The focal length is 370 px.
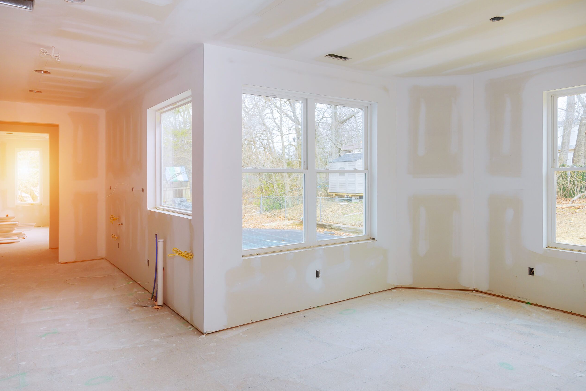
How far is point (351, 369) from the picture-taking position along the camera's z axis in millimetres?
2677

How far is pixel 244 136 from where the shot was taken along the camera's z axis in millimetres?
3690

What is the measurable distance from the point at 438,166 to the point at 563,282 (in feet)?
5.84

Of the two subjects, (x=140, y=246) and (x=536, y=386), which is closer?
(x=536, y=386)

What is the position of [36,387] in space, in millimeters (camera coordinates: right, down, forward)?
(-1687, 1263, 2437)

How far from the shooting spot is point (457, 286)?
461 centimetres

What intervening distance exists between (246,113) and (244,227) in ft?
3.71

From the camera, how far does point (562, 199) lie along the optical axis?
3955mm

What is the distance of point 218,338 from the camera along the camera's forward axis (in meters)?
3.20

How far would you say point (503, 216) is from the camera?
4.31 metres

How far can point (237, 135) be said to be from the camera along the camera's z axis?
11.5ft

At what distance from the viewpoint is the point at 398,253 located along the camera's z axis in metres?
4.67

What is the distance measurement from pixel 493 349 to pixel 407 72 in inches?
118

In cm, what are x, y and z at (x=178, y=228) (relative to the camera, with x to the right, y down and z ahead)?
(-118, 34, 382)

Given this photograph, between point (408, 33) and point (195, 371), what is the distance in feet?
10.3

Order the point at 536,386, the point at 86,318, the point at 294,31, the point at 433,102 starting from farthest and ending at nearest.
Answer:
the point at 433,102
the point at 86,318
the point at 294,31
the point at 536,386

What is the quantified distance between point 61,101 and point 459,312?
6.26 m

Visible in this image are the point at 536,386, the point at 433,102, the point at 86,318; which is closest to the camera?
the point at 536,386

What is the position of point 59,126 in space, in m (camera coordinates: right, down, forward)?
(-3.86, -1.13, 6.14)

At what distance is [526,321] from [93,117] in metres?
6.82

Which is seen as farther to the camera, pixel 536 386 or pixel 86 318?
pixel 86 318

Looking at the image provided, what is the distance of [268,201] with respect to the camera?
12.5 feet

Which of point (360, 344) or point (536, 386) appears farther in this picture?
point (360, 344)
